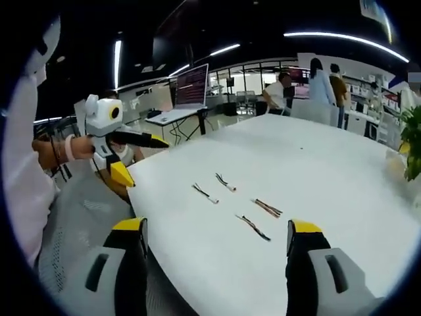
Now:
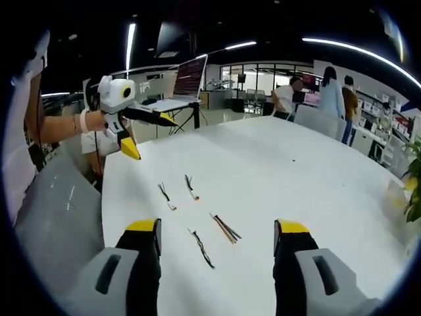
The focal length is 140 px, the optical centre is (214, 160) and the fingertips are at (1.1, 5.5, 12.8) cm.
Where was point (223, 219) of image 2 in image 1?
[262, 201]
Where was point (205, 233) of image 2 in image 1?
[252, 215]
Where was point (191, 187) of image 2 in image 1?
[225, 182]
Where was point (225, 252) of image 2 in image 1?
[273, 226]
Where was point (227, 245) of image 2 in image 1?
[274, 220]
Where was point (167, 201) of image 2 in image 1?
[207, 197]
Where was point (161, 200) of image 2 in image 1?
[201, 197]
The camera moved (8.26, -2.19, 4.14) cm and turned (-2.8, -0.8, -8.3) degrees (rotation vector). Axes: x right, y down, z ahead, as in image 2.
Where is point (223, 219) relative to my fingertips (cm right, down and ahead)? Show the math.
Match in image 1: (262, 201)
Lens distortion: too large to triangulate
Depth by eye: about 25.4 cm
Right of the camera: about 1.6 cm
Down from the camera: about 11.6 cm
Offset = (right, down, depth) - fingertips = (1.6, 11.6, 25.4) - (1.1, 5.5, 12.8) = (0.5, 6.1, 12.6) cm
Is that point where the fingertips would close? no
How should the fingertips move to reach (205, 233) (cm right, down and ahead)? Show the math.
Match in image 1: (252, 215)
Lens distortion: too large to triangulate
Depth by eye: about 22.8 cm
Right of the camera: about -1.7 cm
Down from the camera: about 13.2 cm
Offset = (right, down, depth) - fingertips = (-1.7, 13.2, 22.8) - (1.1, 5.5, 12.8) = (-2.8, 7.7, 10.0) cm
Is that point where the fingertips would close? no
